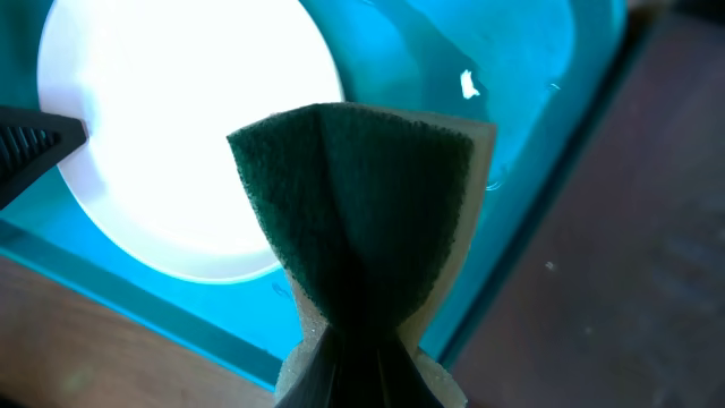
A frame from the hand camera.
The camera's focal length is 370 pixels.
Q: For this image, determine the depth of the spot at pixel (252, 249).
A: Maybe 9.2 inches.
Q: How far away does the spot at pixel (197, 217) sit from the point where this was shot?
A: The depth is 9.3 inches.
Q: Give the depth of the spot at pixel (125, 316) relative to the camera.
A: It's roughly 11.2 inches from the lens.
